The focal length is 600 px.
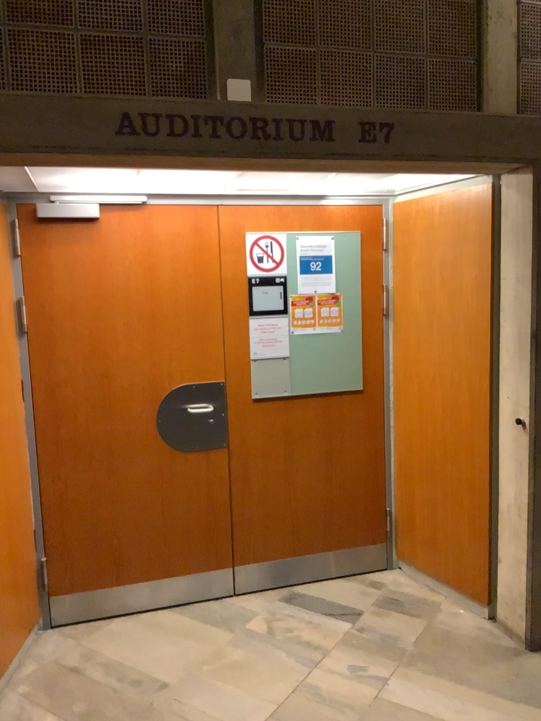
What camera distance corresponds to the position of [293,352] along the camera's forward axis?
3.19 meters

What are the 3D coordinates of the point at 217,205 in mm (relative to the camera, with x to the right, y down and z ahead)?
(-260, -730, 2992)

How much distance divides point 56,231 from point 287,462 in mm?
1650

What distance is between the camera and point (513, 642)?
2.69 meters

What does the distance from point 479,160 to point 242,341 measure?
1403 mm

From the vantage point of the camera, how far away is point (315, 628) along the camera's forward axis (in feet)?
9.38

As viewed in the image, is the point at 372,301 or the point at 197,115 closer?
the point at 197,115

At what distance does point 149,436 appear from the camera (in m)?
3.04

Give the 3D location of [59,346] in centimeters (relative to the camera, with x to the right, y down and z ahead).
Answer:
(-100, -3, 287)

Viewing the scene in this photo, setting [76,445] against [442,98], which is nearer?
[442,98]

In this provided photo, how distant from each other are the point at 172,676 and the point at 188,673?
0.07 meters

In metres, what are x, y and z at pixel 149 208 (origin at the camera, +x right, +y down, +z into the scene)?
(-0.58, -0.70, 2.91)

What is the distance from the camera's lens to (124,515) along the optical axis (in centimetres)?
304

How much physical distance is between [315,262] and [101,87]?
1.37m

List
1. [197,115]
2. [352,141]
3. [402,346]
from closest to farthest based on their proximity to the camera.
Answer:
[197,115], [352,141], [402,346]

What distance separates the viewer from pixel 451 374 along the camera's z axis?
2998mm

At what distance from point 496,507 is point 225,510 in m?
1.35

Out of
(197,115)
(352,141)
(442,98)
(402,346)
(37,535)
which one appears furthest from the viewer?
(402,346)

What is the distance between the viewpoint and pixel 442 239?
2.96m

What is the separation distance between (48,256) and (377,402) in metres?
1.88

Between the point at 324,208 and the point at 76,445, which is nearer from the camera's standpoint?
the point at 76,445

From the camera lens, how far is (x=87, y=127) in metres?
1.96

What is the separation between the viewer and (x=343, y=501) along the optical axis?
337 centimetres
